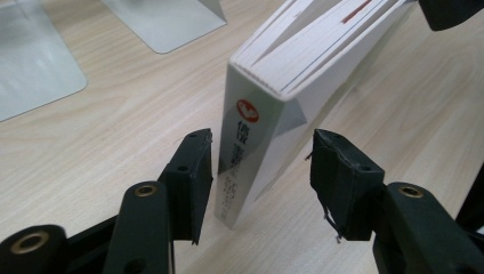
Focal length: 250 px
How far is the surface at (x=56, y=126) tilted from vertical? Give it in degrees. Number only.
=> 90
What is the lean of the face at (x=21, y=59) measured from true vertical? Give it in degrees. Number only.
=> 89
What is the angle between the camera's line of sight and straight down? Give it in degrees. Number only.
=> 31
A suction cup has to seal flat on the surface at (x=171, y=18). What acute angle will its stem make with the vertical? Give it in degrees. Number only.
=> 0
